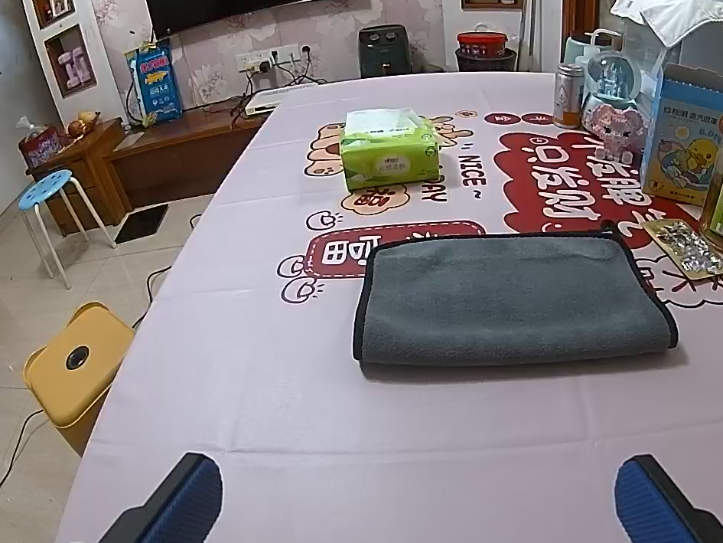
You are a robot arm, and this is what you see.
> Tell which is farther away: the foil blister pack at (685, 251) or the yellow stool. Return JSON.
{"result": "yellow stool"}
> Grasp planning: width of the green tissue pack at (390, 155), in centimeters? Return JSON.
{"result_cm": 13.6}
> Estimate, in the real 3D scene, the distance from the green tissue pack at (390, 155) to the yellow stool at (76, 362). Measure in centimeters. Return JSON.
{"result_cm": 85.1}
> Next, the distance between the pink tablecloth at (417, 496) and the foil blister pack at (685, 251). Measure in centimeters. Return JSON.
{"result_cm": 42.8}
